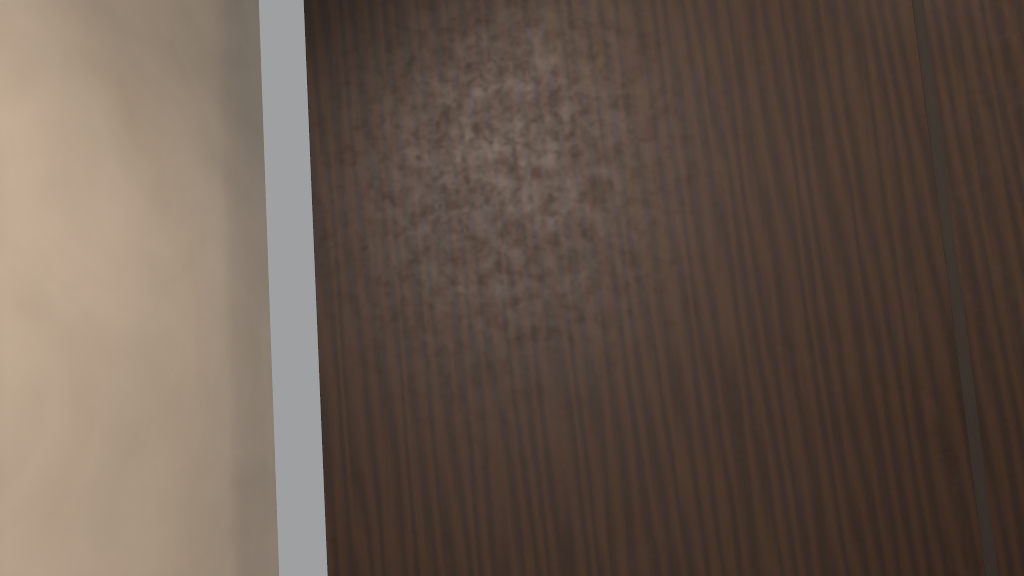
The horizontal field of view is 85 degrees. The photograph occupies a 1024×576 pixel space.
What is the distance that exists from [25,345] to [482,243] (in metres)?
0.93

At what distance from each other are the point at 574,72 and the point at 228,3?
103.3cm

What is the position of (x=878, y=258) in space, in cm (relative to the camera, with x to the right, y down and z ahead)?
(91.7, -7.4, 141.2)

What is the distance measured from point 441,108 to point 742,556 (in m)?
1.37

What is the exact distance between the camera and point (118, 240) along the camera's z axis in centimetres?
114.5

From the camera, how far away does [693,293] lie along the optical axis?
1.43 metres

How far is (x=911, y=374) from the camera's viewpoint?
1.39 meters

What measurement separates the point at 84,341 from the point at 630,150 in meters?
1.26

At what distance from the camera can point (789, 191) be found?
1437mm

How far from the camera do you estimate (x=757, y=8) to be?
147.6 cm

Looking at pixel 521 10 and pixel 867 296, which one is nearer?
pixel 867 296

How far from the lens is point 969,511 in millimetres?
1356

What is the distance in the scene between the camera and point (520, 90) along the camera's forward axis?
1499 millimetres

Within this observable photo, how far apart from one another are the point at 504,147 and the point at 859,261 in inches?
37.19

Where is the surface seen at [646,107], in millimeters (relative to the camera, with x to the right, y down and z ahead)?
(352, -472, 1475)

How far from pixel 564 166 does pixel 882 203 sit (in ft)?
2.64

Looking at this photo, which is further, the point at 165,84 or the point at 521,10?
the point at 521,10

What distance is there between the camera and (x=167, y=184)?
1.31 metres

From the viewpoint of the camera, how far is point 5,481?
34.42 inches

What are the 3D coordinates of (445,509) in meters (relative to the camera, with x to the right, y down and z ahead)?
(-0.169, 0.562, 1.432)
